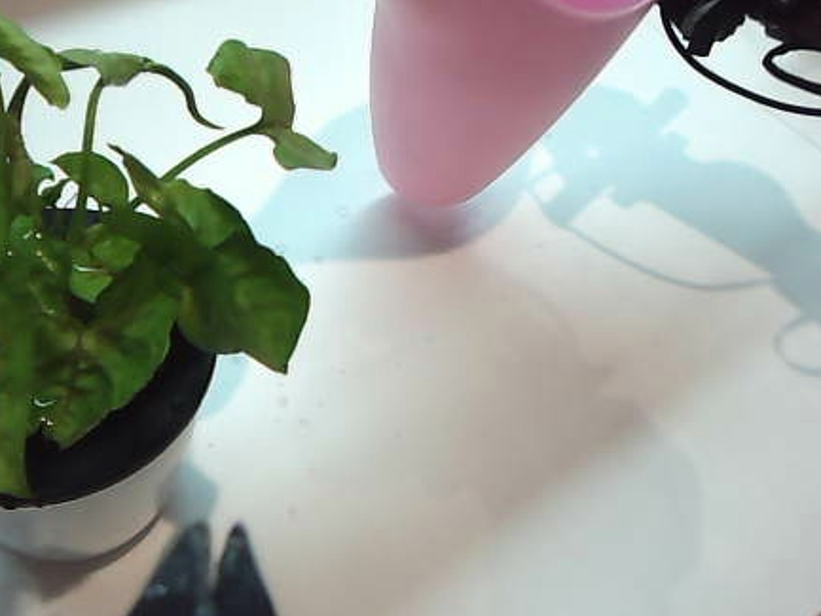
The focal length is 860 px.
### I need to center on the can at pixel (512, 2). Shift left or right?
right

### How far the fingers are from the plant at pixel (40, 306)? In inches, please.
6.9 inches

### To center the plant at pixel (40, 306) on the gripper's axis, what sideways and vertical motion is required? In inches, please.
2.7 inches to the left, 2.7 inches down

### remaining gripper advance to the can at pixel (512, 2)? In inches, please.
12.0 inches

